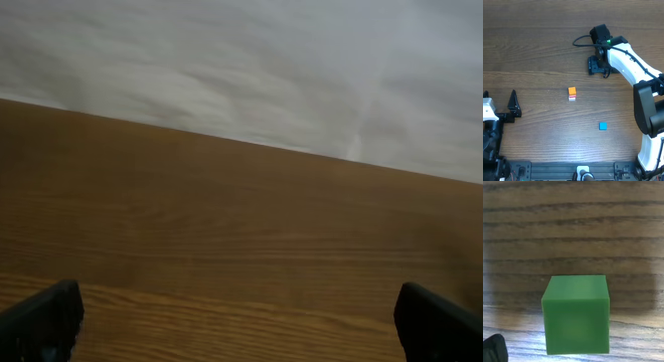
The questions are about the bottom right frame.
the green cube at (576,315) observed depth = 9 cm
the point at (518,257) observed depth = 11 cm
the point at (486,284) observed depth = 12 cm
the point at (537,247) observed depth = 11 cm
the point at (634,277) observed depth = 11 cm
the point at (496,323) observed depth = 13 cm
